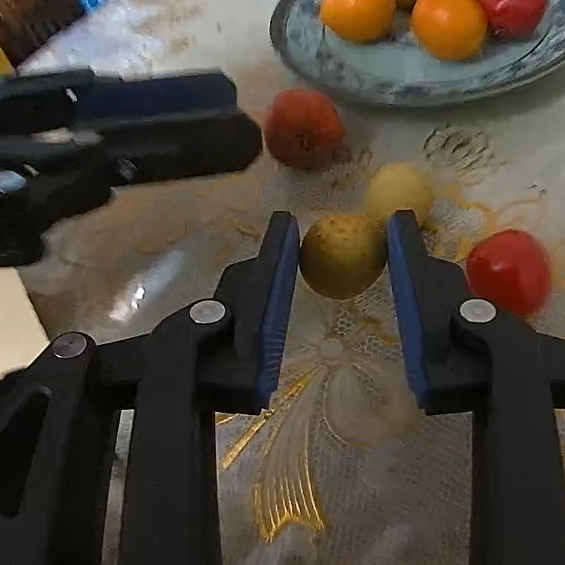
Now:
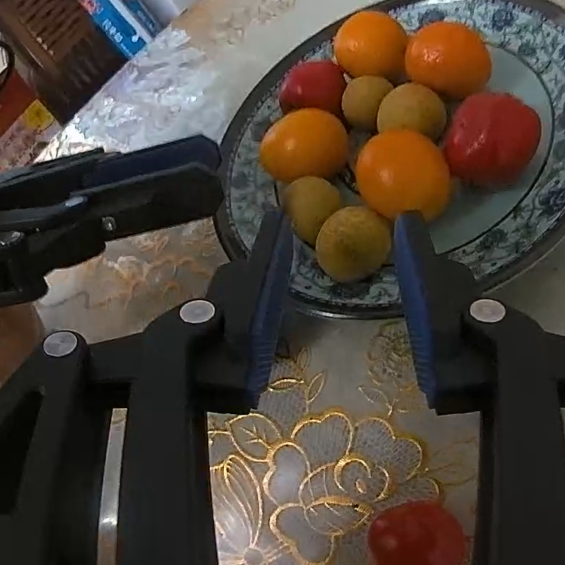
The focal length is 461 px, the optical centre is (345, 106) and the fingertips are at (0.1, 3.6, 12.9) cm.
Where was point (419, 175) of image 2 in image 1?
[465, 12]
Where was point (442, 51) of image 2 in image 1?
out of view
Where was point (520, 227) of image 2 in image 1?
[536, 60]
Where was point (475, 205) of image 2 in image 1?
[499, 51]
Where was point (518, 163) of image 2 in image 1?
[534, 17]
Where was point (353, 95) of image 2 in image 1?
out of view
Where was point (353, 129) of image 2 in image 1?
[399, 0]
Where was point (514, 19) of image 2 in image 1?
out of view
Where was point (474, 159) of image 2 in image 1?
[503, 9]
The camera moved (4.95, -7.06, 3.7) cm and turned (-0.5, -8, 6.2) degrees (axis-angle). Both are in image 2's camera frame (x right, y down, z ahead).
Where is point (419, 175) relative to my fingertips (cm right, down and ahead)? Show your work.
Same point in image 1: (465, 12)
Lens distortion: small
Without the rotation = (465, 12) rotated by (0.5, 8, -6.2) degrees = (525, -13)
Shift in y = -13 − 175 = -188 px
Pixels from centre = -13 − 106 = -119 px
Depth = (focal length × move down − pixels from centre × move ahead) ÷ shift = (461 × (-7.06) − (-119) × 3.7) ÷ (-188) = (-3254.66 − (-440.3)) ÷ (-188) = -2814.36 ÷ (-188) = 15.0 cm
Right of the camera = (x − centre x) × depth ÷ focal length = (419 − 345) × 15.0 ÷ 461 = 2.4 cm
Down from the camera = (y − centre y) × depth ÷ focal length = (175 − 106) × 15.0 ÷ 461 = 2.2 cm
From the fingertips = (right, down, depth) − fingertips = (2.4, 2.2, 15.0) − (0.1, 3.6, 12.9) = (2.3, -1.4, 2.1) cm
Would the fingertips close on that exact spot? no
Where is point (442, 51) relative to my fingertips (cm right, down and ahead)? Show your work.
Same point in image 1: out of view, so can't triangulate
Depth by eye ≈ 17.4 cm
Right of the camera = (x − centre x) × depth ÷ focal length = (442 − 345) × 17.4 ÷ 461 = 3.7 cm
Down from the camera = (y − centre y) × depth ÷ focal length = (51 − 106) × 17.4 ÷ 461 = -2.1 cm
From the fingertips = (right, down, depth) − fingertips = (3.7, -2.1, 17.4) − (0.1, 3.6, 12.9) = (3.6, -5.7, 4.5) cm
Would the fingertips close on that exact spot? no
